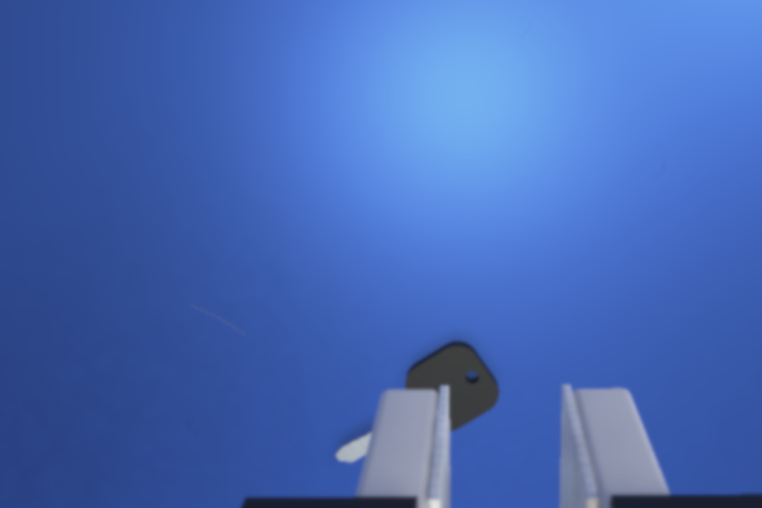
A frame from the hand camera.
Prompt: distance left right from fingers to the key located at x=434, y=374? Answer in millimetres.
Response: Left by 17 mm.

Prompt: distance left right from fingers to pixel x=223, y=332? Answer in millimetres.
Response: Left by 79 mm.

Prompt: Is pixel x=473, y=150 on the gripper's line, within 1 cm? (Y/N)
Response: N.

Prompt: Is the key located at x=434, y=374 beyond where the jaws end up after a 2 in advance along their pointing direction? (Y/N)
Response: Y.

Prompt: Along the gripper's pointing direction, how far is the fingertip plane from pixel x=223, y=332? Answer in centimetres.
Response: 10.6 cm.

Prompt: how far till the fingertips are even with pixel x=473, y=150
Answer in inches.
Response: 4.2 in.

